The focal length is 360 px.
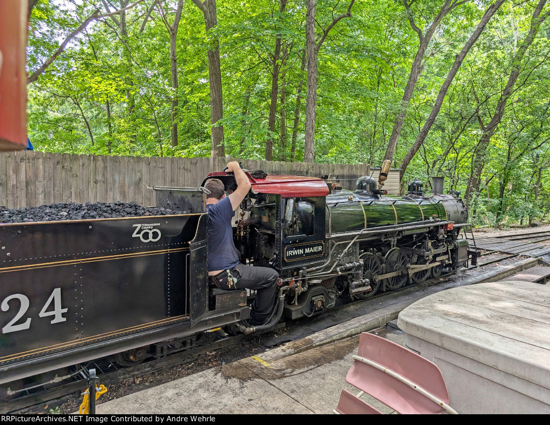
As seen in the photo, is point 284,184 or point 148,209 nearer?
point 148,209

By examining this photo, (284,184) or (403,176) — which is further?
(403,176)

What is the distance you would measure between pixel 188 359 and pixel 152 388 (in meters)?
1.25

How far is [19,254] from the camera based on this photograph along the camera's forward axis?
3164mm

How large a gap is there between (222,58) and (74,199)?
8.50 metres

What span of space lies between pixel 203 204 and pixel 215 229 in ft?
1.37

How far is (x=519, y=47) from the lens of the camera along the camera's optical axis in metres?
18.3

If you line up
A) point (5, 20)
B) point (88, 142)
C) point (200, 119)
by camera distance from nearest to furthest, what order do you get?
point (5, 20), point (200, 119), point (88, 142)

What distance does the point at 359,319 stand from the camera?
6.26 meters

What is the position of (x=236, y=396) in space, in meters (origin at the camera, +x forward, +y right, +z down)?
(3.70, -0.39, 1.88)

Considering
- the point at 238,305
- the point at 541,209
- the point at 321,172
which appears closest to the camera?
the point at 238,305

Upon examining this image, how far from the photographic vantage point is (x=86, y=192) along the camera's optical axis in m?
6.81

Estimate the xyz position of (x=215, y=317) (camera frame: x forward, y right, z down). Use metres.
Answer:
(4.89, -0.81, 1.42)

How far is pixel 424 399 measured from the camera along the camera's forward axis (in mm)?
2346

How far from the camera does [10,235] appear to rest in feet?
10.2

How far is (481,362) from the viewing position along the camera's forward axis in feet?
8.49

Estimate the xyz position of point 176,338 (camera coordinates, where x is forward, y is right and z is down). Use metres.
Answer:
(4.68, -1.27, 1.62)

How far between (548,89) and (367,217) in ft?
58.0

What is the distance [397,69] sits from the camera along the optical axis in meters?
17.3

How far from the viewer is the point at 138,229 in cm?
392

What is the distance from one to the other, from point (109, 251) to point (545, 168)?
30.6 m

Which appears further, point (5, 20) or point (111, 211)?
point (111, 211)

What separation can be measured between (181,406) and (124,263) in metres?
1.54
